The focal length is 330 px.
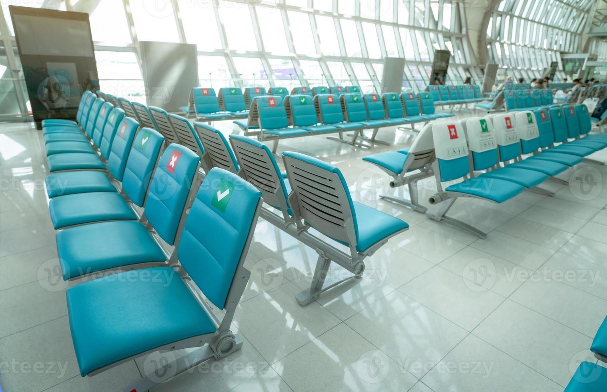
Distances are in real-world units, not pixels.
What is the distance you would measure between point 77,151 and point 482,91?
579 inches

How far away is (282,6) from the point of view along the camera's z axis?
10273 mm

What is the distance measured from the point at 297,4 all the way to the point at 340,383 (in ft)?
37.7

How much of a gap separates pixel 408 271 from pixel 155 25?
897cm

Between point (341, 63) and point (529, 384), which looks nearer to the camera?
point (529, 384)

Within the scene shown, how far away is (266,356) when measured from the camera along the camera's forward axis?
1.48m

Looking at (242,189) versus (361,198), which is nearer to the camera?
(242,189)

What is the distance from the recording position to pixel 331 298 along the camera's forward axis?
1.91m

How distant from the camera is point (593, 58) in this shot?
24.9 meters

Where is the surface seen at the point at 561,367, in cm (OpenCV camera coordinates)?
(115, 77, 148)

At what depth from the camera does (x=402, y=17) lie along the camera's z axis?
13.5 meters

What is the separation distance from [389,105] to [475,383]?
520 cm

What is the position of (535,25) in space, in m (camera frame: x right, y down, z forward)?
(15.28, -11.21, 21.78)

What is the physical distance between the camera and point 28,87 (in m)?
6.06

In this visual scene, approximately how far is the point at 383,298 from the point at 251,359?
0.83 meters

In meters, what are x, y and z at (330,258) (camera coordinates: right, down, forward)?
(0.15, 0.34, 1.81)

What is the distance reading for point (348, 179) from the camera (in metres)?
3.88

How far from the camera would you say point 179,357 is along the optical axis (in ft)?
4.76

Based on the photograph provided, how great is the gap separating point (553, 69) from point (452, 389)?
73.7 feet

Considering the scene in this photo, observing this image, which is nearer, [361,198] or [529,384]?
[529,384]

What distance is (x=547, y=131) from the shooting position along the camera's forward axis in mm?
4027

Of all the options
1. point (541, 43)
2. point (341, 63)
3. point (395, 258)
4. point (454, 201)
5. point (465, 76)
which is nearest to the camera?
point (395, 258)

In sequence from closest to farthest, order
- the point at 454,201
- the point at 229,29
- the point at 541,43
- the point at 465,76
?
the point at 454,201
the point at 229,29
the point at 465,76
the point at 541,43
